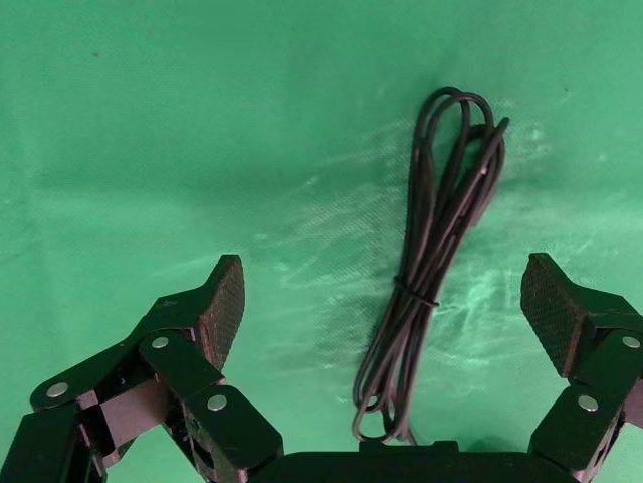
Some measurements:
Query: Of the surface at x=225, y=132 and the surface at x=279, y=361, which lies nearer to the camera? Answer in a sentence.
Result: Of the surface at x=225, y=132 and the surface at x=279, y=361, the camera is closer to the surface at x=225, y=132.
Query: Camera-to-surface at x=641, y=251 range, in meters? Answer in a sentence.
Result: Measured from the camera, the surface at x=641, y=251 is 0.185 meters away.
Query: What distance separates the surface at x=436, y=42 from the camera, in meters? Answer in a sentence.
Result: From the viewpoint of this photo, the surface at x=436, y=42 is 0.165 meters away.
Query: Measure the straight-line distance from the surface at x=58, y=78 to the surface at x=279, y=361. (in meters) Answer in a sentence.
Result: The Euclidean distance from the surface at x=58, y=78 to the surface at x=279, y=361 measures 0.140 meters.
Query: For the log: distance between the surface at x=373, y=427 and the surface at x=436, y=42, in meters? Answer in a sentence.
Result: The real-world distance between the surface at x=373, y=427 and the surface at x=436, y=42 is approximately 0.172 meters.
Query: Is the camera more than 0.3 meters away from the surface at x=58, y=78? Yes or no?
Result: no
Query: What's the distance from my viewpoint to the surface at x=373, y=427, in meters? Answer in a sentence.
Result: The surface at x=373, y=427 lies at roughly 0.209 meters from the camera.
